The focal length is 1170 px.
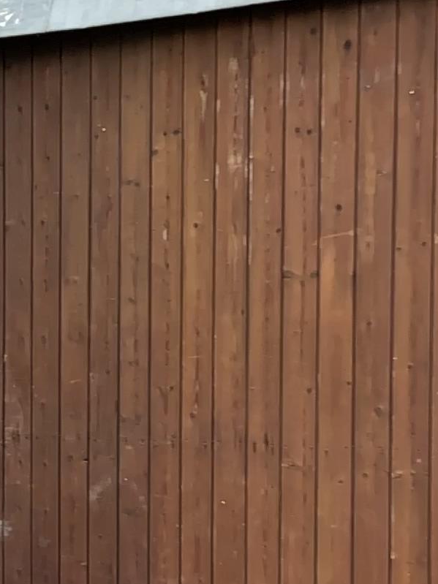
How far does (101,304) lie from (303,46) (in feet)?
2.62

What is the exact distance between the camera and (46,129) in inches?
122

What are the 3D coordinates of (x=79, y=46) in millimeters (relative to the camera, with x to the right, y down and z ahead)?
(-364, -635, 3084)

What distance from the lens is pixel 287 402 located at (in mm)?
2794

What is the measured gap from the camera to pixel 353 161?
277 centimetres

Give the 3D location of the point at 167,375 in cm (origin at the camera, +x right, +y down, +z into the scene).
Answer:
(-13, 21, 292)

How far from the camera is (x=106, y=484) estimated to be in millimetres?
2967

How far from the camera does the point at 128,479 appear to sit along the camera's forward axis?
9.66ft

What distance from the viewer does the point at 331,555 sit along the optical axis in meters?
2.73

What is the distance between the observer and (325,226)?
2.79 m

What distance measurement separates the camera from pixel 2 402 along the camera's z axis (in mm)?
3101

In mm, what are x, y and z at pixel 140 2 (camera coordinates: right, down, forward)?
(-198, -709, 2946)

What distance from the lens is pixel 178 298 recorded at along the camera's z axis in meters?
2.92
